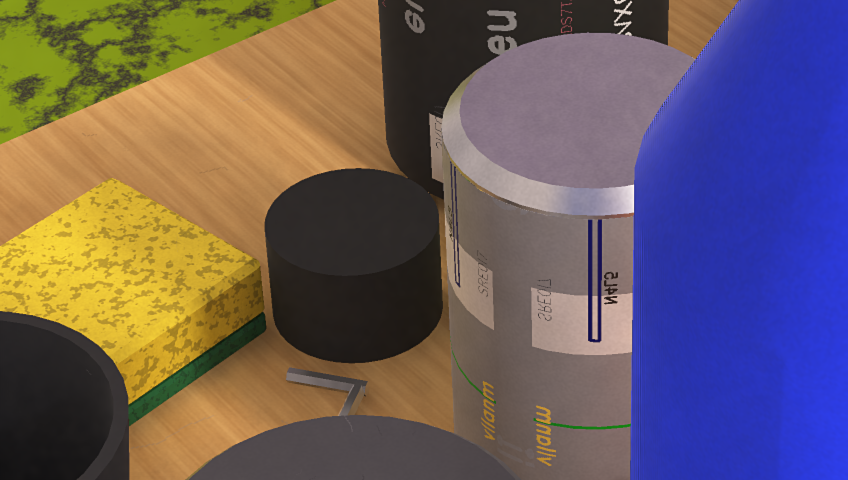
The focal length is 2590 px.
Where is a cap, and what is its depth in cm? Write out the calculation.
Location: (354, 265)
Opposite edges: (348, 169), (359, 362)
Size in pixels = sqrt((359 - 348)**2 + (362 - 169)**2) = 193 px
True size ~ 5.4 cm
Distance = focal length * true size / size in pixels = 2590 * 5.4 / 193 = 72.5 cm
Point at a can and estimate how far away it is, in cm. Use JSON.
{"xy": [548, 248], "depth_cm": 54.3}
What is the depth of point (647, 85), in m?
0.56
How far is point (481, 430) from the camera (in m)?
0.59
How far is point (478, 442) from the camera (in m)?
0.59
